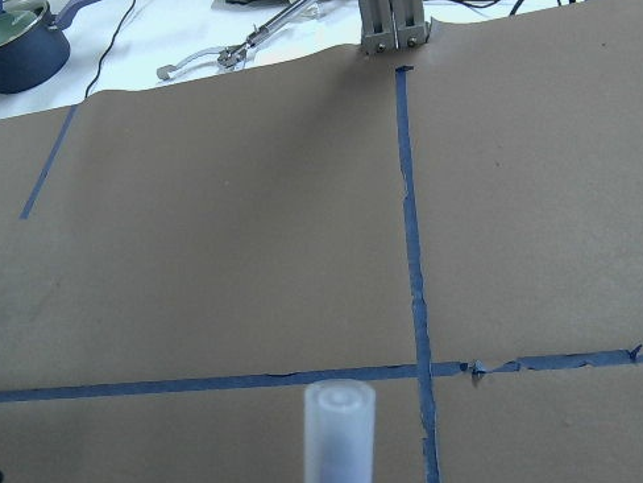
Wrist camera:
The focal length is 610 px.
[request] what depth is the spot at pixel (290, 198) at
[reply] 54.8 centimeters.
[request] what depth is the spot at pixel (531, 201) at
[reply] 48.5 centimeters.
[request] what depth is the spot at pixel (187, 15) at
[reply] 104.1 centimeters.
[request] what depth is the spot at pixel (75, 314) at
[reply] 51.8 centimeters.
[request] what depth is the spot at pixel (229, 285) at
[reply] 49.8 centimeters.
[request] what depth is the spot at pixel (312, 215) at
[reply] 52.8 centimeters.
